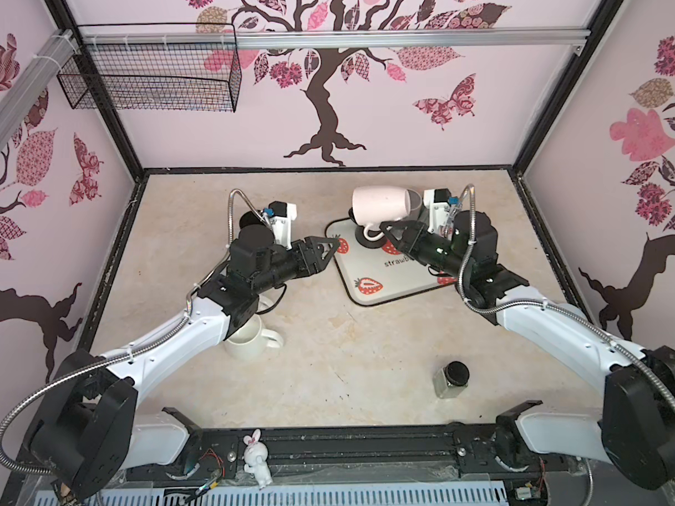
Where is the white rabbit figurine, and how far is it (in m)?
(255, 452), 0.734 m
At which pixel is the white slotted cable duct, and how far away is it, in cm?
(489, 491), 72.2 cm
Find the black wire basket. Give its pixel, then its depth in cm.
(208, 80), 83.0 cm
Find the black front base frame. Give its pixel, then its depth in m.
(451, 456), 0.760 m
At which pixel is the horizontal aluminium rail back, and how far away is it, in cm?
(566, 38), 94.4 cm
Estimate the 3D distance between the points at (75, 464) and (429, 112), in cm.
108.3
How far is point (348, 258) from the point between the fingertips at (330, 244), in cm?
26.1
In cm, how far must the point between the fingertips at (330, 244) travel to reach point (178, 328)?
35.4
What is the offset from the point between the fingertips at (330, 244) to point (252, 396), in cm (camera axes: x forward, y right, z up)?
2.9, -15.9, -31.6
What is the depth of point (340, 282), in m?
0.979
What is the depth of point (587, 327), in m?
0.511
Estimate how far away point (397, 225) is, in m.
0.783
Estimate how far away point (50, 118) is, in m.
0.846
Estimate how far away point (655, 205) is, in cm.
79.5
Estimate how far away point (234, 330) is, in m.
0.619
